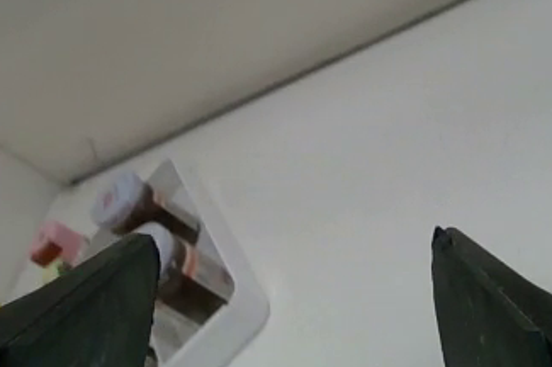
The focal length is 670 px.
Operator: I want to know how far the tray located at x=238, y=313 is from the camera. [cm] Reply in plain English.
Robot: Depth: 55 centimetres.
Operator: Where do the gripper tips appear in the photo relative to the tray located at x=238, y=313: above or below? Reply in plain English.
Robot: The gripper tips appear above the tray located at x=238, y=313 in the photo.
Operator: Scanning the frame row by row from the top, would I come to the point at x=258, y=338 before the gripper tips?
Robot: No.
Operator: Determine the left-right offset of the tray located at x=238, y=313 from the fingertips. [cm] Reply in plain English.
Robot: It comes to 6 centimetres left.
